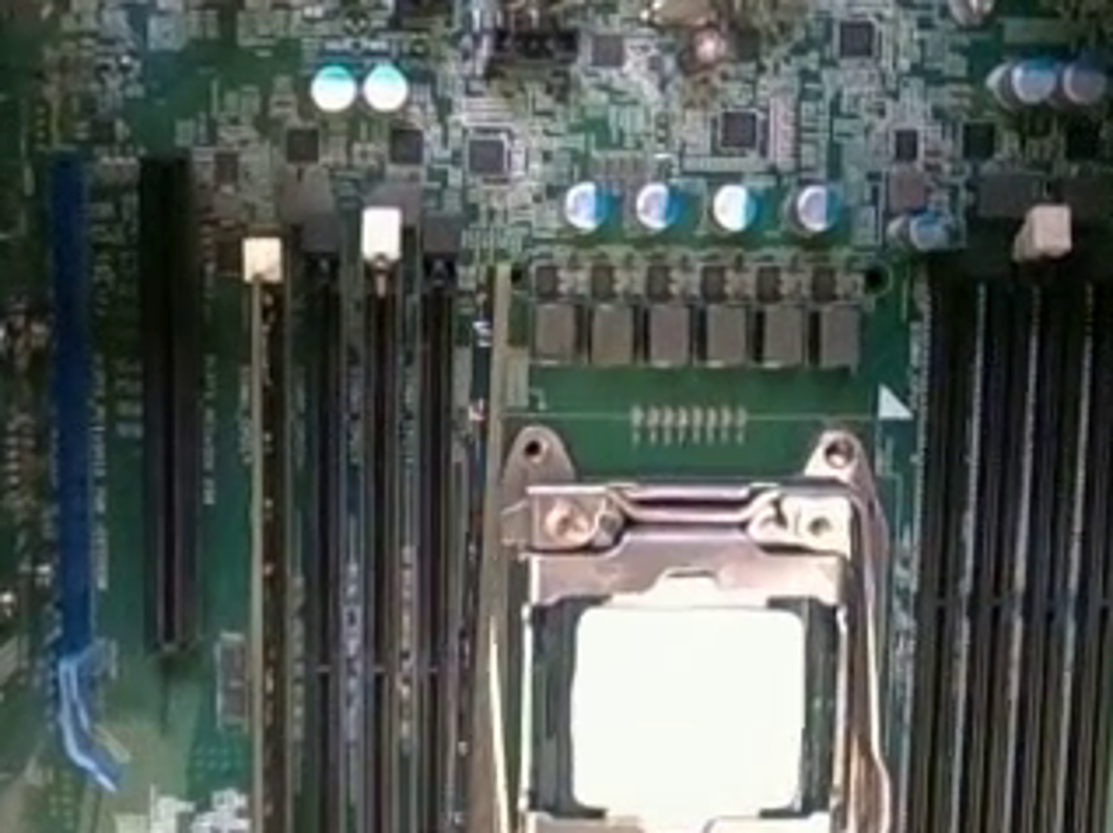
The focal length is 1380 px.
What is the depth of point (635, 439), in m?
0.256
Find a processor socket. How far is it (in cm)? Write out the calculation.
Location: (687, 659)
Edge pixels: (505, 677), (876, 681)
Apparent size = sqrt((876 - 505)^2 + (681 - 677)^2) = 371 px
Real size: about 7.0 cm
Depth = focal length * real size / apparent size = 1380 * 7.0 / 371 = 26.0 cm
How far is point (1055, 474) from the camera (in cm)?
25.3
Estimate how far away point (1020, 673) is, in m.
0.259
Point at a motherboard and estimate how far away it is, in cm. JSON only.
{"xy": [141, 421], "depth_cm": 25.7}
